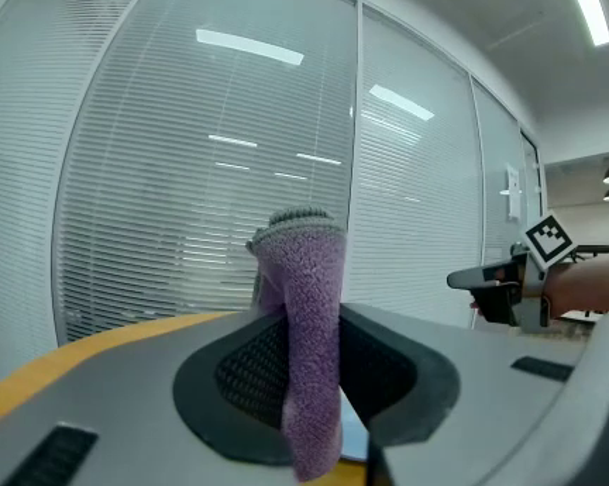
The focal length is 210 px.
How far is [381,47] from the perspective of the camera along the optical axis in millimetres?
801

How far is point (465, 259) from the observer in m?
1.138

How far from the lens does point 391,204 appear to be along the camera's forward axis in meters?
0.896

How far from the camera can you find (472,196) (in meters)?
1.124

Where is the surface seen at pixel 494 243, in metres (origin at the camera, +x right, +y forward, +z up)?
(1.383, 1.267, -0.063)

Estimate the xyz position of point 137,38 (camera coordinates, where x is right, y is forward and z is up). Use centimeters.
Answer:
(-67.4, 45.7, 75.1)

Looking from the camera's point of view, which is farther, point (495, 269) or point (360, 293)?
point (360, 293)

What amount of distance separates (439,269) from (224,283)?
1.044 m

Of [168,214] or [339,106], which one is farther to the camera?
[339,106]

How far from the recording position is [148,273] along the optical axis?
62.8 cm

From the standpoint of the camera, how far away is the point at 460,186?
1068mm

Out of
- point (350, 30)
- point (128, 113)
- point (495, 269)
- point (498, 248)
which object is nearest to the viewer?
point (495, 269)

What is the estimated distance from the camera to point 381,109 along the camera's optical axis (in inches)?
32.81

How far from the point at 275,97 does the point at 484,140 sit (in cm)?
153.8

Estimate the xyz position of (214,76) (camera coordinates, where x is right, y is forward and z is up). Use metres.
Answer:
(-0.341, 0.598, 0.598)

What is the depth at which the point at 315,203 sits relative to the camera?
2.602 feet

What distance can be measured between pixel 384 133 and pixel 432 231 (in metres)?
0.559

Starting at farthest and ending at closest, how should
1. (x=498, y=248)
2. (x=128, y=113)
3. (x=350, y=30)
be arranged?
(x=498, y=248) → (x=350, y=30) → (x=128, y=113)

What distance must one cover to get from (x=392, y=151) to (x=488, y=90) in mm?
1507

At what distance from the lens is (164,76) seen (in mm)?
537

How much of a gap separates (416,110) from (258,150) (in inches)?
34.65

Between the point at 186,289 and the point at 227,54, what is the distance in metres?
0.891

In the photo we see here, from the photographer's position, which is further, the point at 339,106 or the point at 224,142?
the point at 339,106
